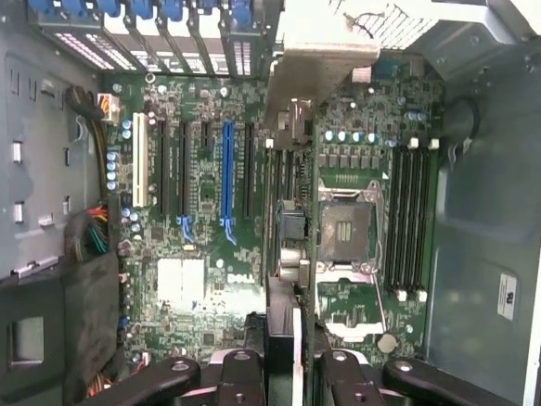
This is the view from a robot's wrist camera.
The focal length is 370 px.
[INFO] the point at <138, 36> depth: 10.0 in
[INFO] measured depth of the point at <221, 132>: 13.8 in
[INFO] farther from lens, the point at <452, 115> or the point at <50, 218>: the point at <452, 115>
